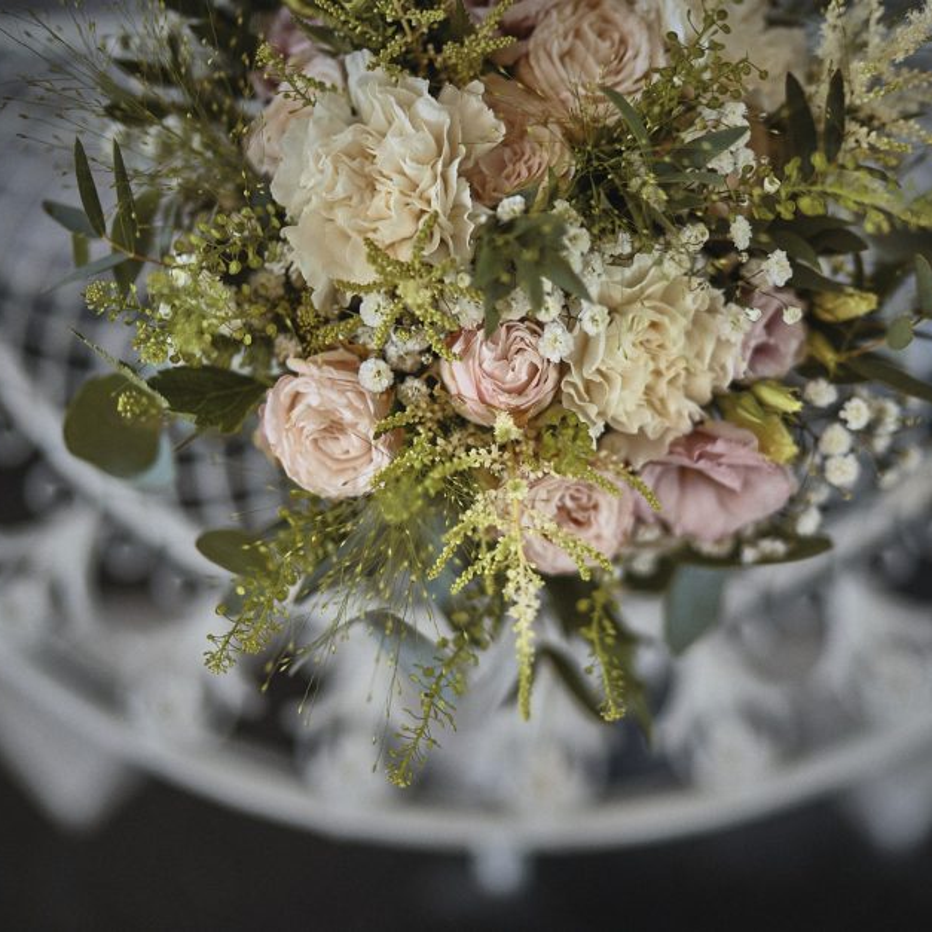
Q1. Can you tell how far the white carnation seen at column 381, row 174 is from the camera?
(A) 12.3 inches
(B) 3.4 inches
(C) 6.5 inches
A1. A

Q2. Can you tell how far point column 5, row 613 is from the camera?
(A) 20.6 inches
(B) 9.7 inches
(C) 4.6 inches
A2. A

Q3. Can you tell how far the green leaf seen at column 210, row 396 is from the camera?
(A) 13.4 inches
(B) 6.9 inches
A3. A

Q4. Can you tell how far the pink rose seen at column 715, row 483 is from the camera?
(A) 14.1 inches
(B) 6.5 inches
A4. A

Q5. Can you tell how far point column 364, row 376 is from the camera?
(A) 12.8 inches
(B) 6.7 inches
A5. A

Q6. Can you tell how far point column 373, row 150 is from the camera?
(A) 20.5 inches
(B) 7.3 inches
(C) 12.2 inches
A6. C

